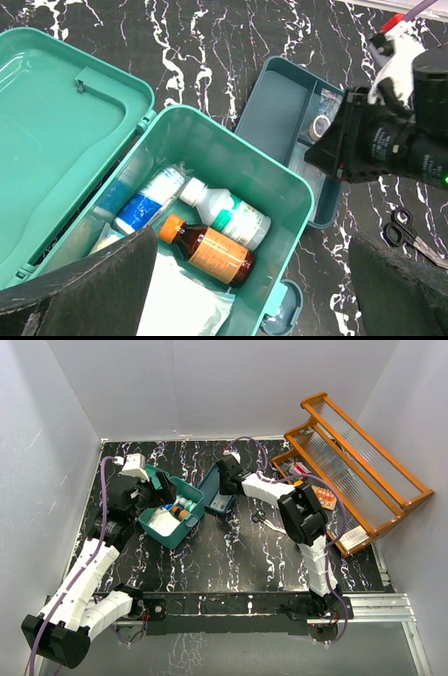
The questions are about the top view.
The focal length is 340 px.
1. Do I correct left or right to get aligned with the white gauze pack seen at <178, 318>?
left
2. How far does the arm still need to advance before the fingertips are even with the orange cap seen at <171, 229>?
11.5 cm
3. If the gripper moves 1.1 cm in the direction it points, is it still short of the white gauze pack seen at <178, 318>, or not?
yes
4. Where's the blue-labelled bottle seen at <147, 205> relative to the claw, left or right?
left
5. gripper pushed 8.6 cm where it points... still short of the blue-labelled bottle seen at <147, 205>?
yes
